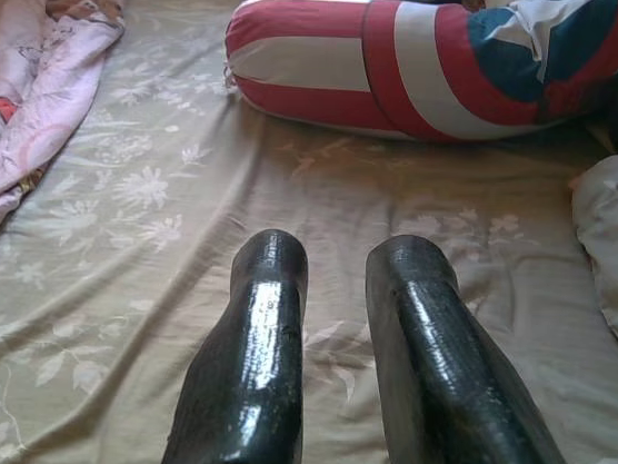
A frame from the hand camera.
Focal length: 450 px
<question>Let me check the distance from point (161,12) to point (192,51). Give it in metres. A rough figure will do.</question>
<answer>About 0.24 m apart.</answer>
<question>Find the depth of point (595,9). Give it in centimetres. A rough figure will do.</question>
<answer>Depth: 61 cm.</answer>
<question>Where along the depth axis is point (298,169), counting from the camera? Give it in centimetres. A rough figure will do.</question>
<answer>The depth is 69 cm.</answer>
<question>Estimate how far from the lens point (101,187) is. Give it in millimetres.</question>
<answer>I'd estimate 640 mm.</answer>
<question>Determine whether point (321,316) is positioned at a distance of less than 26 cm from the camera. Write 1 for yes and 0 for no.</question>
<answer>0</answer>
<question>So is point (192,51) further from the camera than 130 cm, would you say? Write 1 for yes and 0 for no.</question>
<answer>0</answer>
